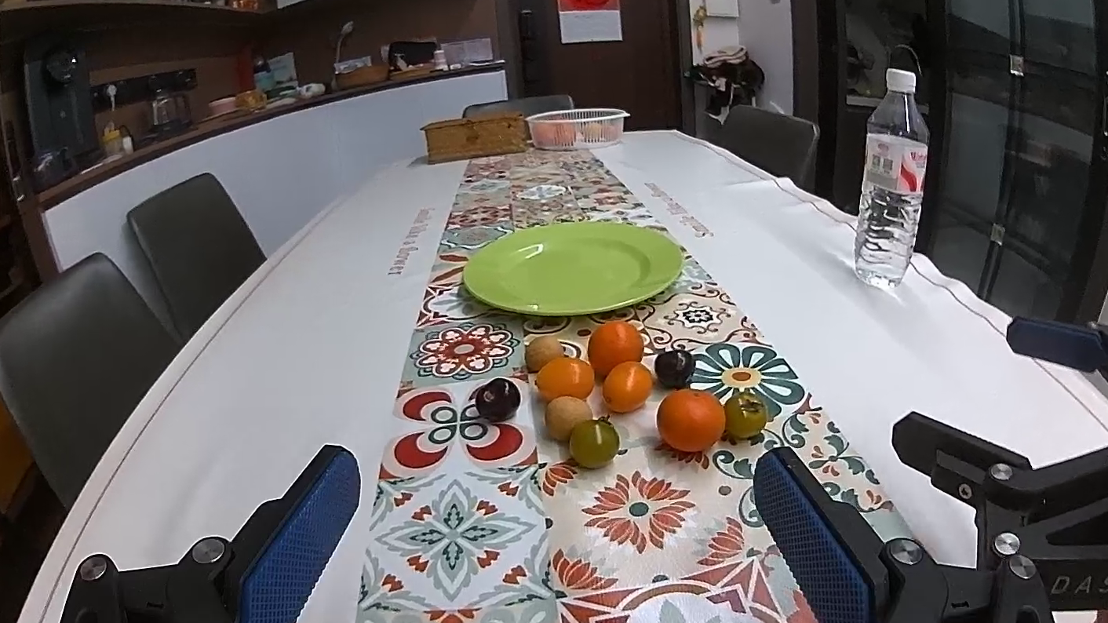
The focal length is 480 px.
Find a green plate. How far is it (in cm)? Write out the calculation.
Position in the image: (572, 268)
Edge pixels: (462, 275), (684, 262)
Span in the image = √((684 − 462)² + (275 − 262)²) = 222 px
Real span ≈ 21.6 cm
Depth = focal length × real span / span in the image = 480 × 21.6 / 222 = 46.7 cm
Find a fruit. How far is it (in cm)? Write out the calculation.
Position in the image: (617, 388)
Edge pixels: (602, 388), (653, 388)
Span in the image = 653 − 602 = 51 px
Real span ≈ 3.3 cm
Depth = focal length × real span / span in the image = 480 × 3.3 / 51 = 31.1 cm
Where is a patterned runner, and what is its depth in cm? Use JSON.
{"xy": [468, 533], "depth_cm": 23.2}
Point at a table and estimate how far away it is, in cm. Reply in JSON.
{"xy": [264, 345], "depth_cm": 42.5}
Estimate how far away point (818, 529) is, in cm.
7.5
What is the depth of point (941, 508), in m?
0.19
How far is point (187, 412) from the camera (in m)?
0.33
